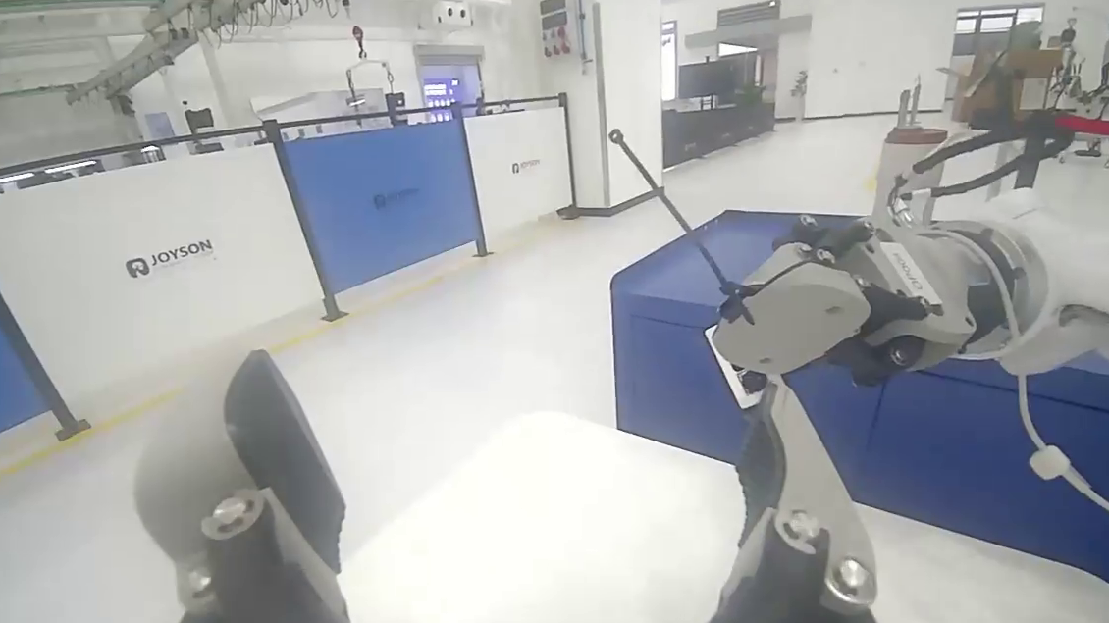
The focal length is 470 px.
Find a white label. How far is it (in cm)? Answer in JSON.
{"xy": [912, 278], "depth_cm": 20.5}
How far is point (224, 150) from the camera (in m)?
2.429
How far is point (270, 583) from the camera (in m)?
0.069
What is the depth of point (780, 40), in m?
5.275
